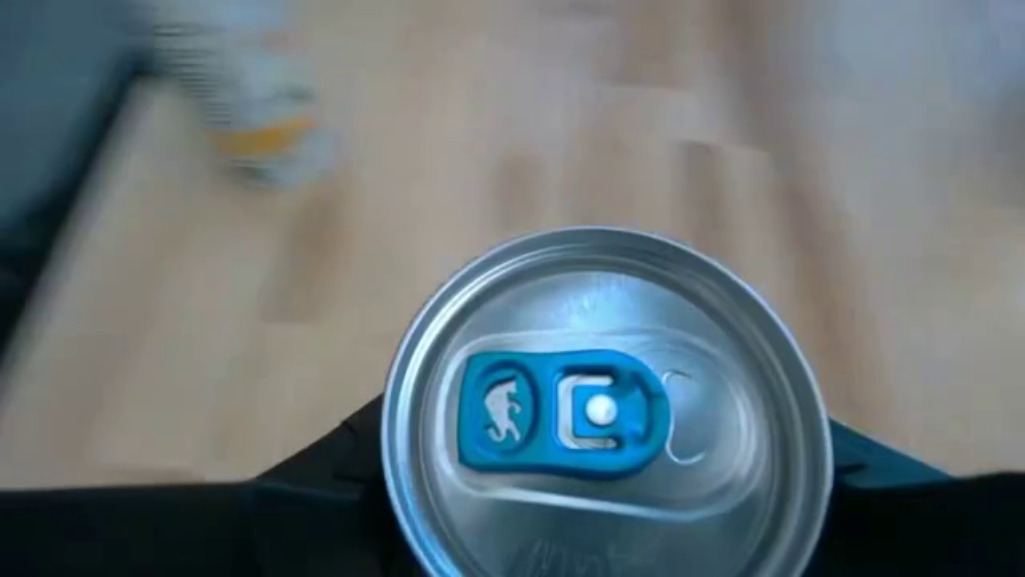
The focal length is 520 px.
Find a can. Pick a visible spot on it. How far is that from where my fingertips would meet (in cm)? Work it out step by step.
Where the fingertips would meet: at (573, 378), depth ≈ 10.9 cm
Can: at (606, 447), depth ≈ 6.5 cm
Ahead = object depth - fingertip depth = 6.5 - 10.9 = -4.4 cm
Right of the fingertips ≈ 0.0 cm
Down from the fingertips ≈ 0.1 cm
Distance = √(ahead² + right² + down²) = √((-4.4)² + 0.0² + 0.1²) = 4.4 cm
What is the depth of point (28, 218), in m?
0.26
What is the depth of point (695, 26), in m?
0.35
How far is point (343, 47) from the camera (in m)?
0.33
